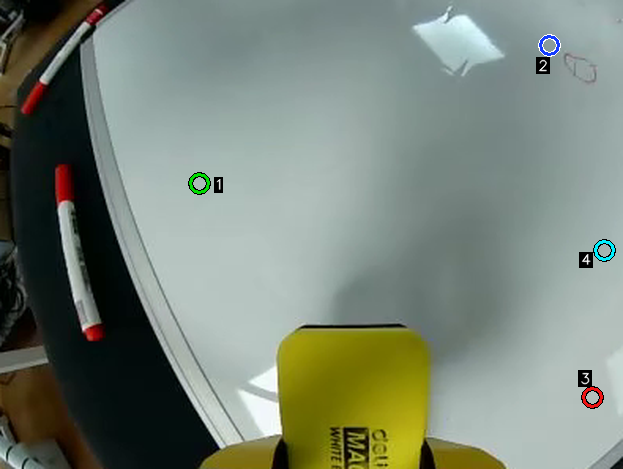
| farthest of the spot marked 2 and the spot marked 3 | The spot marked 2. |
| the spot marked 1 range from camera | 0.19 m. |
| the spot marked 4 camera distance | 0.15 m. |
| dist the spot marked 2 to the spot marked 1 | 0.28 m. |
